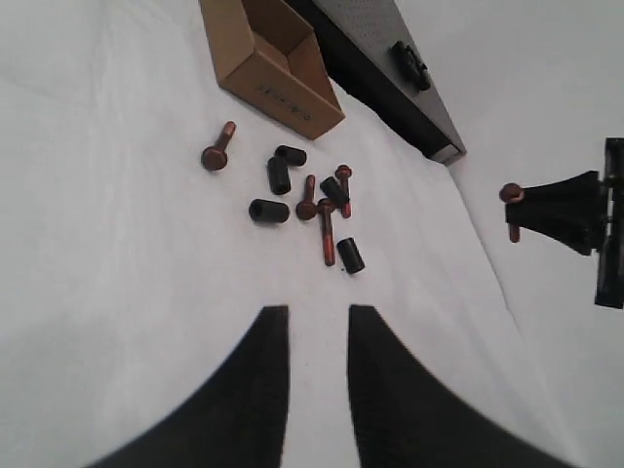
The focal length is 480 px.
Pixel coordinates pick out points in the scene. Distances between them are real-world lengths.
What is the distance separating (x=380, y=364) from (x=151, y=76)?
0.363 meters

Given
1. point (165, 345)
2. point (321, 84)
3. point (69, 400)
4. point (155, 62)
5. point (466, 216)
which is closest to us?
point (69, 400)

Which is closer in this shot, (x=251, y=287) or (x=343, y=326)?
(x=251, y=287)

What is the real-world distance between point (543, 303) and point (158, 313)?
76.5cm

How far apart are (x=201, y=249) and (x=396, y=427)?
0.942ft

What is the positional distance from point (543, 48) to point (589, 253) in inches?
32.01

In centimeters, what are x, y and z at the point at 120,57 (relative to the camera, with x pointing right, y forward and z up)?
(-14.7, 37.2, 12.0)

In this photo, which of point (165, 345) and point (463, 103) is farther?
point (463, 103)

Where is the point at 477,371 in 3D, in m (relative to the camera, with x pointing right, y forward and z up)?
(0.215, 0.636, -0.208)

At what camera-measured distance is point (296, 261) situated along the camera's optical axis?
427 millimetres

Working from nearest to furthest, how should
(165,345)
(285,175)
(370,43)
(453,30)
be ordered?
(165,345) → (285,175) → (370,43) → (453,30)

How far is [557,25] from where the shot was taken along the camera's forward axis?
100.3cm

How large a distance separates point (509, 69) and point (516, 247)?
399mm

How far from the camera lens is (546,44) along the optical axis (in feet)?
3.308

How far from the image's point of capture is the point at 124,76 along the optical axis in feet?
1.196

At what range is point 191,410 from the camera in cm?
7.3

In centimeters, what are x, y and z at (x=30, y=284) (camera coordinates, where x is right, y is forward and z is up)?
(-13.7, 23.6, -3.4)

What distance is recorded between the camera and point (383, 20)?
1025mm

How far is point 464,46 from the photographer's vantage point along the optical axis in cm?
115.0

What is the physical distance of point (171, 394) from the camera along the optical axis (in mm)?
267

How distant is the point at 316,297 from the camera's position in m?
0.424

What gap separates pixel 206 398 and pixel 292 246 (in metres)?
0.358

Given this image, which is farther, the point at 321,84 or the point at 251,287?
the point at 321,84
